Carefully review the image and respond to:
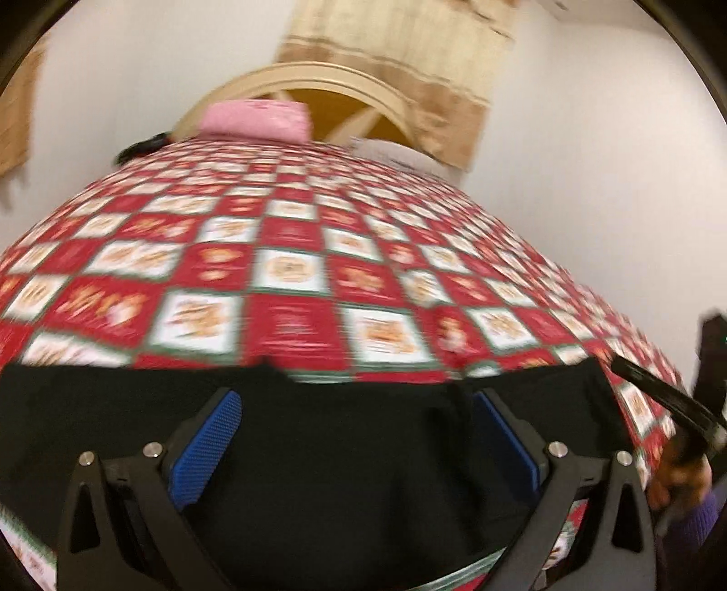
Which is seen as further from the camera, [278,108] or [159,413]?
[278,108]

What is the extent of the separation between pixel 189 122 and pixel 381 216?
1609mm

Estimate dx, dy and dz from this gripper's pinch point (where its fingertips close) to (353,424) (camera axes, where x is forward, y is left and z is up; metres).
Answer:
(0.049, 0.001, -0.043)

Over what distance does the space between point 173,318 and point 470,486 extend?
28.7 cm

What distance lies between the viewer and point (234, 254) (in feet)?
1.074

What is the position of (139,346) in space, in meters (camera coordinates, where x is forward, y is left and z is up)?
(0.187, 0.188, -0.031)

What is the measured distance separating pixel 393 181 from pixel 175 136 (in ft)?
4.858

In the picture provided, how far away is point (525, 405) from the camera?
0.211 meters

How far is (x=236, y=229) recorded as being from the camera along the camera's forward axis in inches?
14.78

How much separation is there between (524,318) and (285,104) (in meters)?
1.566

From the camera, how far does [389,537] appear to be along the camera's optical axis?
0.125m

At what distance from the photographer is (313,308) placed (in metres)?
0.292

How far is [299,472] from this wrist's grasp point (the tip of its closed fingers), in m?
0.074

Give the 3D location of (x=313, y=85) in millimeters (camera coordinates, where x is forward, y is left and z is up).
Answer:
(1269, 256, 1370)

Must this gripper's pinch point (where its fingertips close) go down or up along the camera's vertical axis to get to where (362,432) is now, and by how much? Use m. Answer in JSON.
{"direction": "down", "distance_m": 0.048}

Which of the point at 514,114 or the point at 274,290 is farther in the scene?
the point at 514,114

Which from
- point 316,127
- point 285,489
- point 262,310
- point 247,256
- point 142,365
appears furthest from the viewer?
point 316,127

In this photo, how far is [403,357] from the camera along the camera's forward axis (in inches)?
10.67

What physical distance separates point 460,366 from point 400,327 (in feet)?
0.261

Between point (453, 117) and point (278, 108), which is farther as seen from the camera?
point (453, 117)

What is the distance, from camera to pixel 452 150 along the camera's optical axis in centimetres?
165.4

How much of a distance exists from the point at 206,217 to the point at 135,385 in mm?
326

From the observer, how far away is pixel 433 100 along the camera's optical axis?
1.448m

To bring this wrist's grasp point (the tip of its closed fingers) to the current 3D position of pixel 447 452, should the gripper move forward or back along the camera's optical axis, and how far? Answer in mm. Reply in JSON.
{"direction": "forward", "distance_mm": 44}

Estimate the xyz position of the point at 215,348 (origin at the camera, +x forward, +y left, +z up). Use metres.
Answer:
(0.215, 0.120, -0.033)

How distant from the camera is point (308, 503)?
131mm

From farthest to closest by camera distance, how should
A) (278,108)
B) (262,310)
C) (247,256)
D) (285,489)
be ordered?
(278,108)
(247,256)
(262,310)
(285,489)
